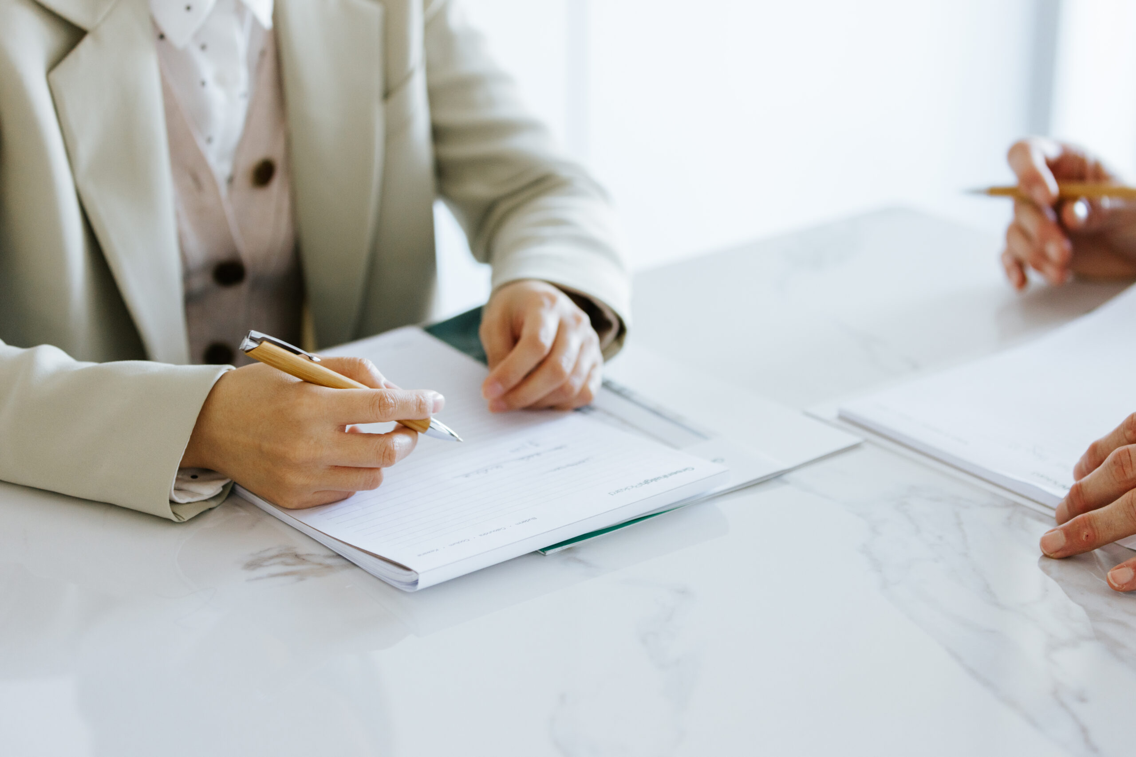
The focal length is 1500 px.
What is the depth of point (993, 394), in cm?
93.4
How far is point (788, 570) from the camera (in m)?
0.765
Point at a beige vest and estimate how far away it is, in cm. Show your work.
Position in the image: (238, 228)
Endpoints: (238, 364), (270, 33)
Apparent span = sqrt((270 - 238)**2 + (364 - 33)**2) = 333 px
True span ~ 25.1 cm
Depth = focal length * true span / apparent span = 1500 * 25.1 / 333 = 113.1 cm
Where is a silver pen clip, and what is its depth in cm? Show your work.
Position in the image: (272, 339)
Endpoints: (244, 338), (318, 358)
Apparent span = sqrt((318 - 244)**2 + (358 - 338)**2) = 77 px
True span ~ 4.0 cm
Depth = focal length * true span / apparent span = 1500 * 4.0 / 77 = 77.9 cm
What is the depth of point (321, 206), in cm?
113.9
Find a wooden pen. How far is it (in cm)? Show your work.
Position in the image: (325, 377)
Endpoints: (246, 338), (459, 441)
Apparent span = sqrt((459 - 246)**2 + (441 - 338)**2) = 237 px
True span ~ 12.6 cm
Depth = focal length * true span / apparent span = 1500 * 12.6 / 237 = 79.7 cm
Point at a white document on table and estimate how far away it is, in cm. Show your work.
Position in the image: (491, 478)
Endpoints: (242, 492), (719, 464)
Apparent span = sqrt((719 - 242)**2 + (492 - 464)**2) = 478 px
True span ~ 26.0 cm
Depth = focal length * true span / apparent span = 1500 * 26.0 / 478 = 81.6 cm
